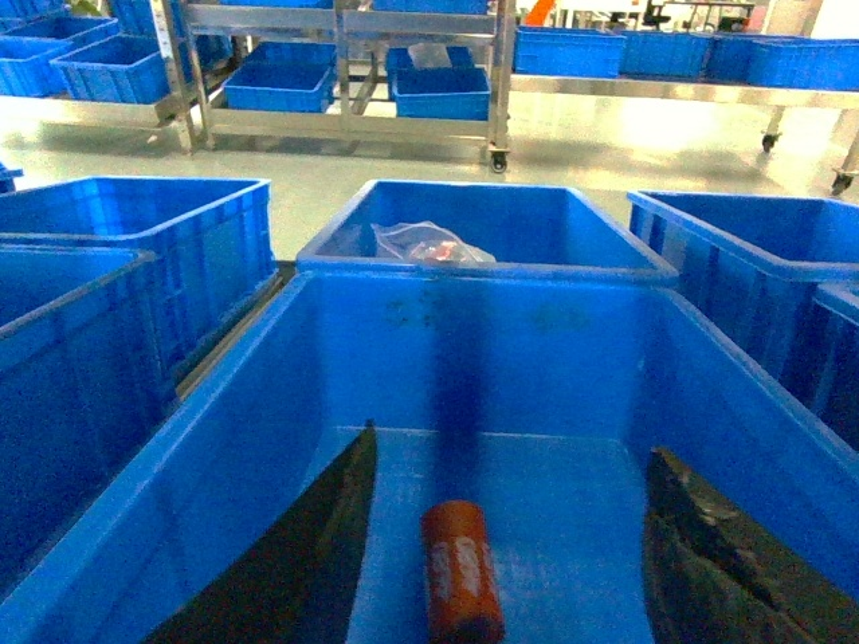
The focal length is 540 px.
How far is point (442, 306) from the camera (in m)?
0.470
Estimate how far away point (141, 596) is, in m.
0.205
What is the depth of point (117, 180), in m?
0.915
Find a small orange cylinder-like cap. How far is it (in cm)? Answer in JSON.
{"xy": [461, 570], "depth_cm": 33.6}
